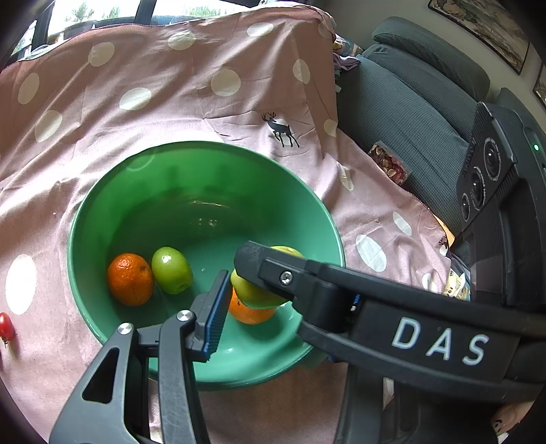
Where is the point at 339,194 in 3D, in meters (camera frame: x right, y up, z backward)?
(0.124, 0.055, -0.379)

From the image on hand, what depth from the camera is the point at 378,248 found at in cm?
32.4

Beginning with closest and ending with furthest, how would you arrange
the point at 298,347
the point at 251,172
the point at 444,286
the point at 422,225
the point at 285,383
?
1. the point at 298,347
2. the point at 285,383
3. the point at 251,172
4. the point at 444,286
5. the point at 422,225

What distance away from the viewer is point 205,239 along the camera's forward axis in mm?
209

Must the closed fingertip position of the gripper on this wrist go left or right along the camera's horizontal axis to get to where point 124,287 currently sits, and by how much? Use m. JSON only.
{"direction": "left", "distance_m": 0.110}

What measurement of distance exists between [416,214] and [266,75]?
19.75 inches

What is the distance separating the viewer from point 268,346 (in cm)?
15.3

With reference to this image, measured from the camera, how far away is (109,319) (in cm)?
9.5

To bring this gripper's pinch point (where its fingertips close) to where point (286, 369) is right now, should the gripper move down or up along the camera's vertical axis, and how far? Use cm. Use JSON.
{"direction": "down", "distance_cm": 4.2}

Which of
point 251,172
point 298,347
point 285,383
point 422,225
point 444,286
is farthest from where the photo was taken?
point 422,225

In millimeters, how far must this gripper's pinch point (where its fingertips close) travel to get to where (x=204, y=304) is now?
54

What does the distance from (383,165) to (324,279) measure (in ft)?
1.678

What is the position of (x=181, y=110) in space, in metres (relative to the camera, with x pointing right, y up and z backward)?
(-0.184, 0.226, -0.343)

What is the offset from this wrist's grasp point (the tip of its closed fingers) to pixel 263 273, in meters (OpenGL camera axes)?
(-0.004, 0.014, 0.045)

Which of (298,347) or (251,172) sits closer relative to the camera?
(298,347)

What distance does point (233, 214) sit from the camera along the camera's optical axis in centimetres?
23.3

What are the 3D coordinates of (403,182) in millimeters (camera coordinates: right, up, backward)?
(331, 105, -453)

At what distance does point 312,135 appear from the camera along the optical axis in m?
0.452

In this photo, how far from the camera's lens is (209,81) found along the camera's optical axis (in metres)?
0.362

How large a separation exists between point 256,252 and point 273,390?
133 mm

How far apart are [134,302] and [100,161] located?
0.710ft

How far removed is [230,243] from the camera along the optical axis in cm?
21.7

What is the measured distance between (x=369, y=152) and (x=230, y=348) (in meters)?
0.536

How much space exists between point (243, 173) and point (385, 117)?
52.6 centimetres

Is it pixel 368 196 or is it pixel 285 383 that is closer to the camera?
pixel 285 383

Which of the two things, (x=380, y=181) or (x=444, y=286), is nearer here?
(x=444, y=286)

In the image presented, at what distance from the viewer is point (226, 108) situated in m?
0.382
